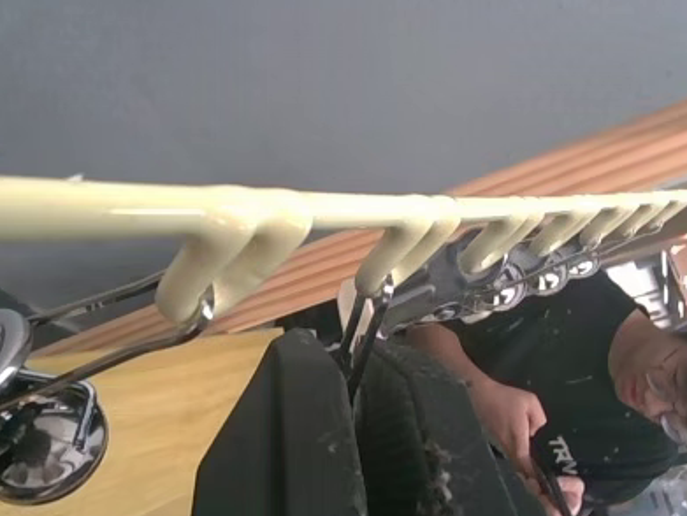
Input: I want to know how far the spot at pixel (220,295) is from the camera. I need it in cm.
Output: Roughly 8.0 cm.
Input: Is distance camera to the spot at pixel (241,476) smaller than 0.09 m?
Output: Yes
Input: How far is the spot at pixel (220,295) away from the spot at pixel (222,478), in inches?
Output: I get 0.9 in.
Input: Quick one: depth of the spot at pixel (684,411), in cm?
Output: It's roughly 94.3 cm from the lens.
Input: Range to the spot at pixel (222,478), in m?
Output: 0.066 m, roughly.
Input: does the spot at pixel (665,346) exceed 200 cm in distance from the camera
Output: No
